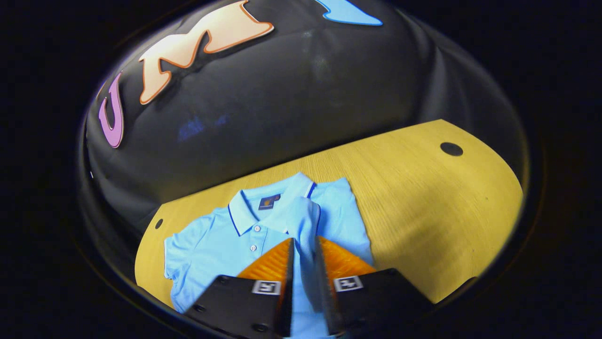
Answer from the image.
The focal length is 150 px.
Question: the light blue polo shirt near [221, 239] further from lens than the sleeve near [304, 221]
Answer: yes

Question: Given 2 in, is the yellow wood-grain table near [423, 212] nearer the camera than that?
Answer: no

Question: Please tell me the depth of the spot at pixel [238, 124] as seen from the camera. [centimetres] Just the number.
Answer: 27.0

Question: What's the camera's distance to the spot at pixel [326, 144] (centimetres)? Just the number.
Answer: 33.0

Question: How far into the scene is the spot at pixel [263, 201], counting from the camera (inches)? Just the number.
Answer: 10.2

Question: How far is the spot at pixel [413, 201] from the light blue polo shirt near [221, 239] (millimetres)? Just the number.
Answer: 289

